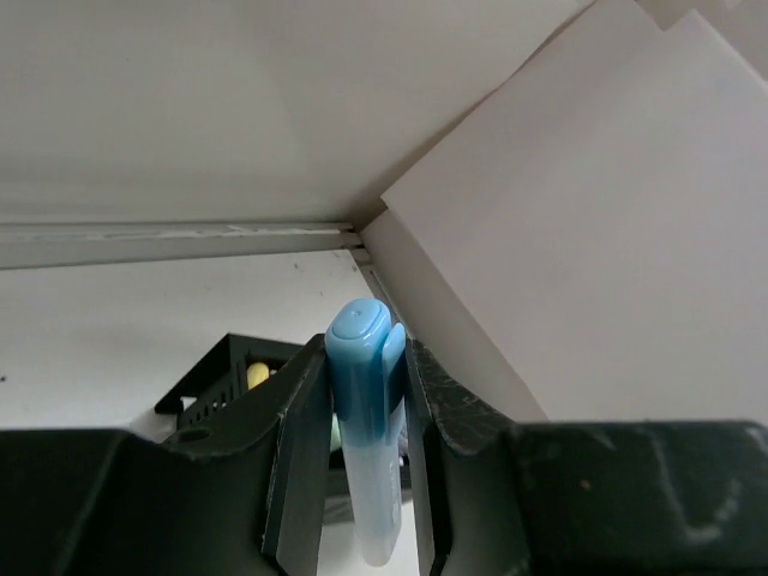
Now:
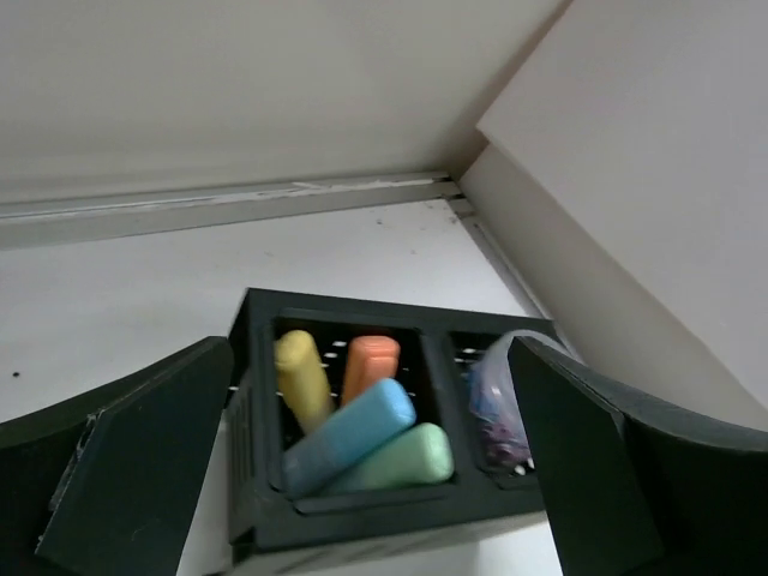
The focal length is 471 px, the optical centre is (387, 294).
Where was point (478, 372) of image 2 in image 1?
hidden
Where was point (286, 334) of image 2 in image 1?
[251, 365]
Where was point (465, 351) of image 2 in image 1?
hidden
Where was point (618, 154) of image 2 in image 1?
[481, 237]
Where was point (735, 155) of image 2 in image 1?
[553, 253]
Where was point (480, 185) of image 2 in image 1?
[377, 238]
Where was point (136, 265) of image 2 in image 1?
[97, 292]
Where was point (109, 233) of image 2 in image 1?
[73, 261]
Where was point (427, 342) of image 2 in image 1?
hidden
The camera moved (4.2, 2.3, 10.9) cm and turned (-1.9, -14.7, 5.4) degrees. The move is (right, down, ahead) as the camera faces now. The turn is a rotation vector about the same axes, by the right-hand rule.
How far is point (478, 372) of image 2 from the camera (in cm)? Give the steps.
In image 1: hidden, so can't triangulate
Estimated depth ≈ 23.6 cm
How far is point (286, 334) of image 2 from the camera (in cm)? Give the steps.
In image 1: (251, 365)
Lens distortion: small
Without the rotation = (251, 365) rotated by (1.9, 14.7, -5.4) degrees = (382, 353)
Shift in x = 382 − 286 = 96 px
Pixels from centre = 382 − 387 = -5 px
Depth = (focal length × move right − pixels from centre × move ahead) ÷ shift = (471 × 4.2 − (-5) × 10.9) ÷ 96 = (1978.2 − (-54.5)) ÷ 96 = 2032.7 ÷ 96 = 21.2 cm
